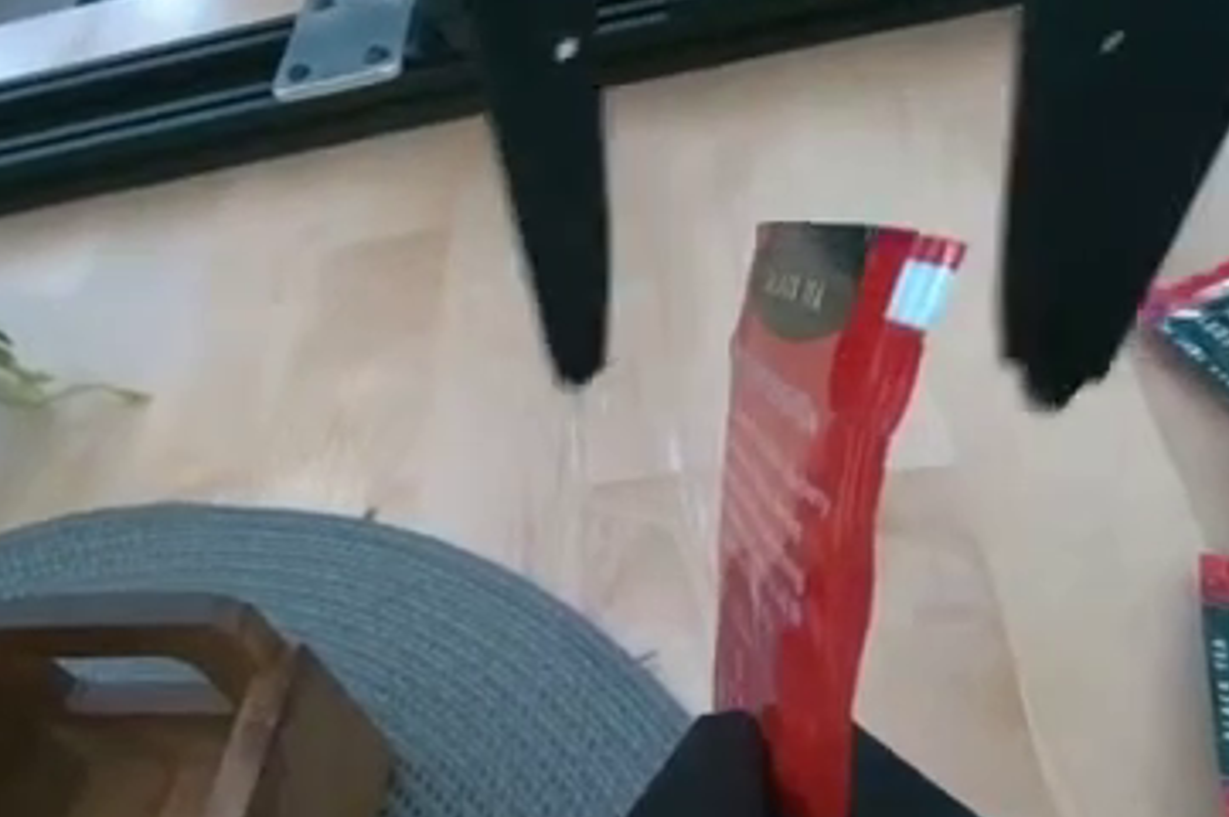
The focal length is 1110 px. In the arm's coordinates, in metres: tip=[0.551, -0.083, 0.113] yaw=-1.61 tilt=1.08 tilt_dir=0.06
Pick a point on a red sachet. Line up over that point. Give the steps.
Red sachet: at (815, 481)
Going straight down, the gripper lands at: (758, 737)
Offset right in the picture ~ 0.008 m
Offset up in the picture ~ -0.002 m
Picture right, in the arm's axes = (cos(yaw), sin(yaw)) = (cos(-1.61), sin(-1.61)) = (-0.039, -0.999)
Picture up, in the arm's axes = (-sin(yaw), cos(yaw)) = (0.999, -0.039)
Move = offset right * picture right + offset up * picture up = 0.008 * (-0.039, -0.999) + (-0.002) * (0.999, -0.039) = (-0.002, -0.008) m
New position = tip + move = (0.551, -0.083) + (-0.002, -0.008) = (0.549, -0.091) m
Length of the move = sqrt((-0.002)**2 + (-0.008)**2) = 0.008 m
Lined up before moving (within 0.02 m)? 0.008 < 0.02, so yes
